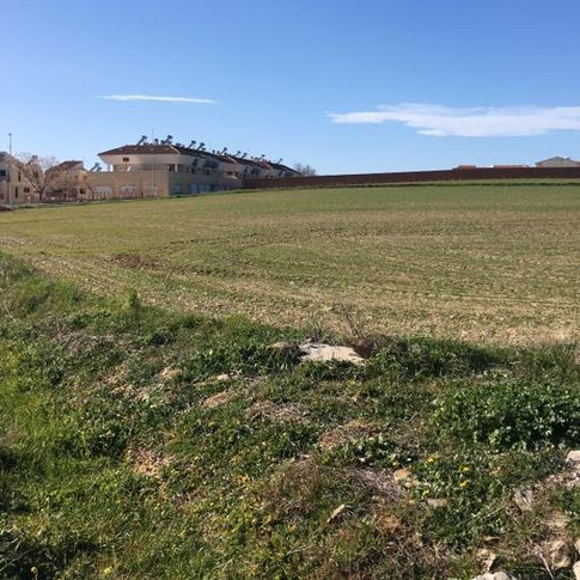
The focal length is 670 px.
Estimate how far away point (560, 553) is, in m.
3.420
